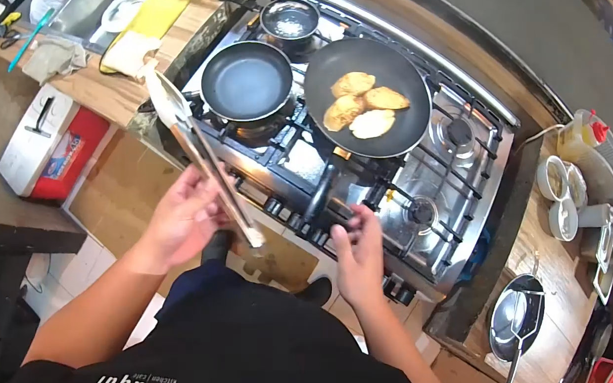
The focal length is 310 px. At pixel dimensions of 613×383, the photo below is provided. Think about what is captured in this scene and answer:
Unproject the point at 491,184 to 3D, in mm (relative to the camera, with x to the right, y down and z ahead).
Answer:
(476, -29, 672)

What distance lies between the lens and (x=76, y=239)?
1.286 m

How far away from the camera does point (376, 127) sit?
630 mm

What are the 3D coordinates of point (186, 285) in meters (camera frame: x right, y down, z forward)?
(-0.284, 0.227, 0.670)

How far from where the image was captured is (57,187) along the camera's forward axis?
1.252 m

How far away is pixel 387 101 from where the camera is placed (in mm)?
643

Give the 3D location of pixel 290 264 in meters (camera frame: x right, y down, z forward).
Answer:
(-0.071, 0.338, 1.391)

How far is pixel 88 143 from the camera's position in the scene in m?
1.333

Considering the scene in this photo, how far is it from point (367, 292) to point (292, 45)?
591mm

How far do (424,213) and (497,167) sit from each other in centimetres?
26.4

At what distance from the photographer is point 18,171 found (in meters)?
1.006

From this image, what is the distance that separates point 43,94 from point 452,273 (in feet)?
6.109

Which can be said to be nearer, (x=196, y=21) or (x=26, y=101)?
(x=196, y=21)

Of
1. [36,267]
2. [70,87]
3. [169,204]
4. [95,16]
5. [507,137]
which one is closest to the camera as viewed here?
[169,204]

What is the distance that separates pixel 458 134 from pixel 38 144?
5.488 ft

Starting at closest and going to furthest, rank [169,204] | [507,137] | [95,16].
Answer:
[169,204]
[507,137]
[95,16]

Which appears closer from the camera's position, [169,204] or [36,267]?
[169,204]

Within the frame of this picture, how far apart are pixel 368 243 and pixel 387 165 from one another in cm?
25.9

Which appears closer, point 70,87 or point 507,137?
point 70,87

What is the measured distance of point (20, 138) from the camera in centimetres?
103.6

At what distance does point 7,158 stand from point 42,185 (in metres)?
0.278

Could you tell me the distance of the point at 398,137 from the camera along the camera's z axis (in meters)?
0.617

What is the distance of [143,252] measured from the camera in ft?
1.155
